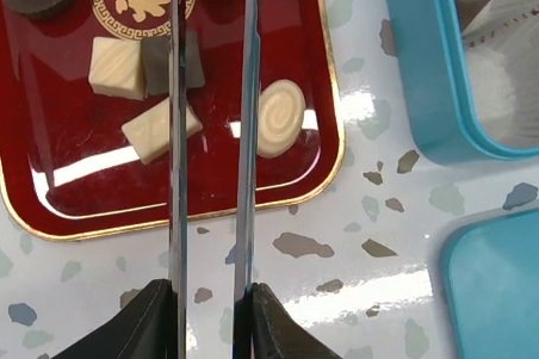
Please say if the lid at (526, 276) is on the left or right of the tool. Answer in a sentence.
In the photo, the lid at (526, 276) is found to the right of the gripper.
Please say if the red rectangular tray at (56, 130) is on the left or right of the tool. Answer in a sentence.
In the photo, the red rectangular tray at (56, 130) is found to the left of the gripper.
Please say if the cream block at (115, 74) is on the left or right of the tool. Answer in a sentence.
In the photo, the cream block at (115, 74) is found to the left of the gripper.
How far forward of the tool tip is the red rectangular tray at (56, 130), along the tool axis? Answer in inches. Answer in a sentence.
Along the gripper's pointing direction, the red rectangular tray at (56, 130) lies ahead of the fingertips by 4.4 in.
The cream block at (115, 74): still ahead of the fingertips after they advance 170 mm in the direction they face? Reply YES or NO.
NO
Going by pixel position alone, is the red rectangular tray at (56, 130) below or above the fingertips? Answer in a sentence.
The red rectangular tray at (56, 130) appears above the fingertips in the photo.
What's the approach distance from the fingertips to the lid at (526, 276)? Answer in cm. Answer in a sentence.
The fingertips would draw even with the lid at (526, 276) after a forward move of 5.3 cm.
